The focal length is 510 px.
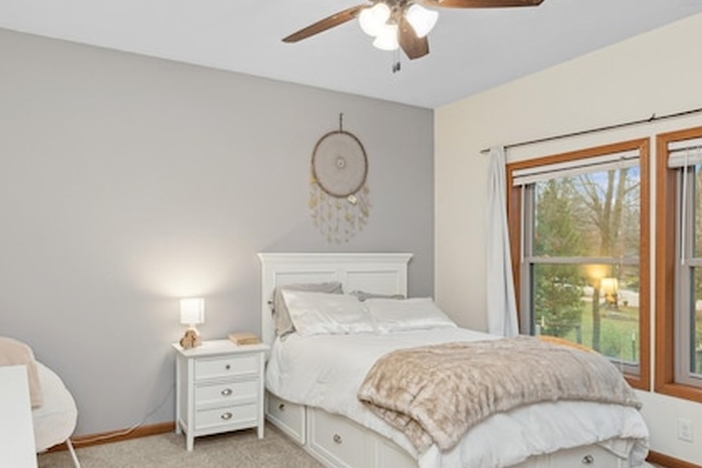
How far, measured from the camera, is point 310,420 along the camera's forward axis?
10.2ft

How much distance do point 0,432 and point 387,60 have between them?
10.4ft

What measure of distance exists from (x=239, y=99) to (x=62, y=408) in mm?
2415

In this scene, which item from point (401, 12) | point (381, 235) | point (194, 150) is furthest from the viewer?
point (381, 235)

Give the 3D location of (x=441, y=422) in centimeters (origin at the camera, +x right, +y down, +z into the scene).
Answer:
(37, 79, 212)

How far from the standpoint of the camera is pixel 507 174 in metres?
4.21

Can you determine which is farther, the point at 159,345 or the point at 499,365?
the point at 159,345

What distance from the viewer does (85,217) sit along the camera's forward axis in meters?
3.18

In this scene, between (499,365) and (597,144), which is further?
(597,144)

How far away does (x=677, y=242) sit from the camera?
3.28 meters

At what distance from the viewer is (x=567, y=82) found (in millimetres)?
3808

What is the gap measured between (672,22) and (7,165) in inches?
159

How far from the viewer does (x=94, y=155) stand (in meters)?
3.24

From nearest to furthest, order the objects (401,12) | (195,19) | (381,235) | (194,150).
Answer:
(401,12), (195,19), (194,150), (381,235)

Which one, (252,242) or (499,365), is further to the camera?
(252,242)

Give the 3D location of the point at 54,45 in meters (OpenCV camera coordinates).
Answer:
(-1.87, -1.18, 3.14)

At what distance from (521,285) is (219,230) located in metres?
2.38

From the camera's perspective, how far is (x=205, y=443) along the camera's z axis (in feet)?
10.5

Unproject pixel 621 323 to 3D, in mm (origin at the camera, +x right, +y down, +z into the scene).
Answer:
(1784, 612, 3570)

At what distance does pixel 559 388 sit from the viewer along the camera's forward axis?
8.28 feet

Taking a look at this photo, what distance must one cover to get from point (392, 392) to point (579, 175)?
2346mm

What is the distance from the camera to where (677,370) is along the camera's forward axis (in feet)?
10.7

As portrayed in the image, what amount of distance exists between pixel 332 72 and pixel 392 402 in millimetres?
2510
